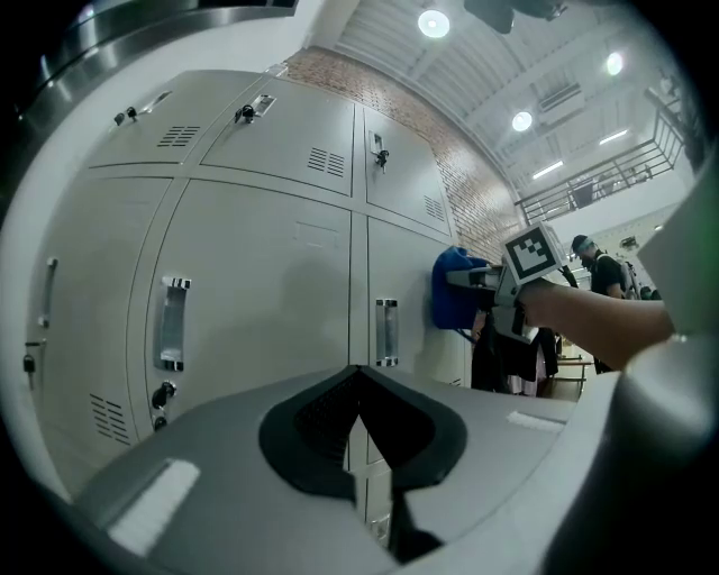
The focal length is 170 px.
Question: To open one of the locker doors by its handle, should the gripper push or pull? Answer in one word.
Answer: Pull

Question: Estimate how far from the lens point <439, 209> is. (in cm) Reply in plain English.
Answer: 42 centimetres, roughly.

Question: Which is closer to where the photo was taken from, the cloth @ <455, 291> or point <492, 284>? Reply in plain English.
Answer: Point <492, 284> sits closer.

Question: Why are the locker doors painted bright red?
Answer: They aren't red; they're pale grey.

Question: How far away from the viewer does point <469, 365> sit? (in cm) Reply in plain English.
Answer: 34 centimetres or so.

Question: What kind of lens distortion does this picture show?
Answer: Fisheye distortion, with dark rounded corners

